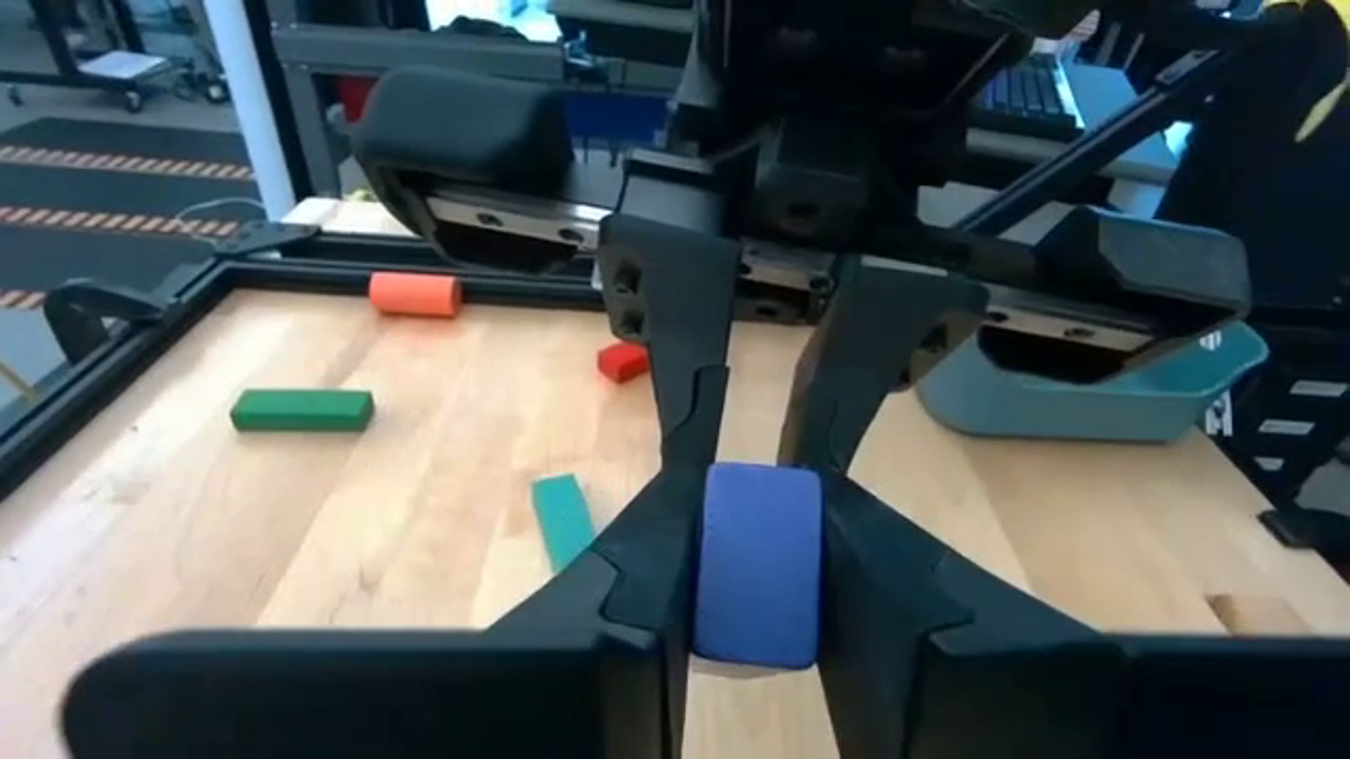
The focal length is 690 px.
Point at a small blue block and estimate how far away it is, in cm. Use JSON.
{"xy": [756, 604], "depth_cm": 8.3}
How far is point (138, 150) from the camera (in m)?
2.971
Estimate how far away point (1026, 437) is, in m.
0.450
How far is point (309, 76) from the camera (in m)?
1.994
